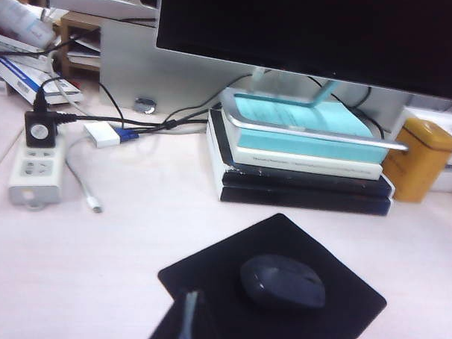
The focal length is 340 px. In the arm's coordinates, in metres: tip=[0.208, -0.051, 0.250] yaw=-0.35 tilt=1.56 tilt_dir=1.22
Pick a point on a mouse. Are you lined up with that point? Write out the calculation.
Mouse: at (282, 281)
Spot straight below the gripper: below the image
Gap right in the image ≈ 0.105 m
Gap up in the image ≈ 0.186 m
Image right, in the arm's axes = (cos(yaw), sin(yaw)) = (cos(-0.35), sin(-0.35)) = (0.939, -0.343)
Image up, in the arm's axes = (-sin(yaw), cos(yaw)) = (0.343, 0.939)
Move = gap right · image right + gap up · image up = 0.105 · (0.939, -0.343) + 0.186 · (0.343, 0.939) = (0.162, 0.139) m
Target = tip + move = (0.208, -0.051) + (0.162, 0.139) = (0.370, 0.088) m
Distance to move = √(0.162² + 0.139²) = 0.213 m
Lined up (within 0.02 m)? 0.213 ≥ 0.02, so no
